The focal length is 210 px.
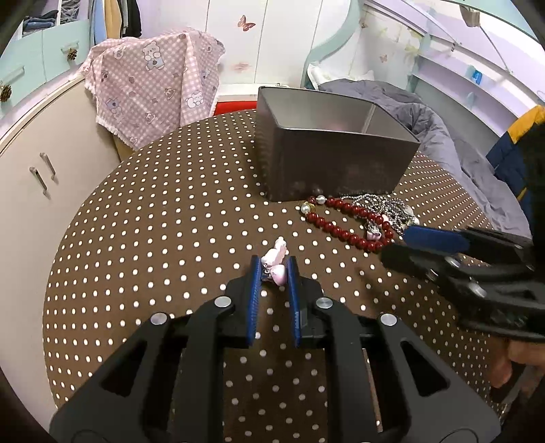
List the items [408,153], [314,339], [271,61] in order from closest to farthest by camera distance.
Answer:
[314,339]
[408,153]
[271,61]

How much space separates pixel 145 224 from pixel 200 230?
4.6cm

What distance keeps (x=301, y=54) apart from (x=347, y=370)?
1.746m

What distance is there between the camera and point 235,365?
3.57 inches

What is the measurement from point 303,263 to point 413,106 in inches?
45.31

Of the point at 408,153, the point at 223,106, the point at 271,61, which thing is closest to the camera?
the point at 408,153

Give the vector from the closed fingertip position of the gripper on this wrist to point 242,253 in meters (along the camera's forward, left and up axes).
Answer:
(0.009, 0.021, 0.006)

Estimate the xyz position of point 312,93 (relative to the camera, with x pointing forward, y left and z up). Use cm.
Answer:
(19.1, -4.0, 12.1)

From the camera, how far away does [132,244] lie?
0.421 ft

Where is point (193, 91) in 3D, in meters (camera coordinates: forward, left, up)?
(0.677, 0.311, 0.462)

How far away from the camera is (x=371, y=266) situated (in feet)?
0.469

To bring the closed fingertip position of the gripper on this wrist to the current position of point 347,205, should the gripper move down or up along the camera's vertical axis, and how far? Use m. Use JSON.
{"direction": "up", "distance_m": 0.039}

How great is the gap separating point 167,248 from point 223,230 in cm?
4.3

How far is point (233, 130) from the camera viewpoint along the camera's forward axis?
24.3cm

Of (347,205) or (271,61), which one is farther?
(271,61)

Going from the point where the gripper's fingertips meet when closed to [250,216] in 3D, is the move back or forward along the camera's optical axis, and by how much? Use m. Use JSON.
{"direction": "forward", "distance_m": 0.030}

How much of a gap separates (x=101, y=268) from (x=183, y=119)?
780 mm

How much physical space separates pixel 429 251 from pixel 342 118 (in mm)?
183

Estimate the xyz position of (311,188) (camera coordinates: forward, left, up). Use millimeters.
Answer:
(172, -31, 18)

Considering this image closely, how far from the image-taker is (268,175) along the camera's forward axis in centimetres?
16.2

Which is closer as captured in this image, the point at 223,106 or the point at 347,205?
the point at 347,205

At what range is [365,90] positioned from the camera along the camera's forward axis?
1.175 meters

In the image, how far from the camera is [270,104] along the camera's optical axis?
0.194 metres

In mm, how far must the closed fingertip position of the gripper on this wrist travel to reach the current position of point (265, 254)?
13

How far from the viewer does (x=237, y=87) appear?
1.307m

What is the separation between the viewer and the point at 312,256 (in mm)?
144

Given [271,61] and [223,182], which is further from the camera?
[271,61]
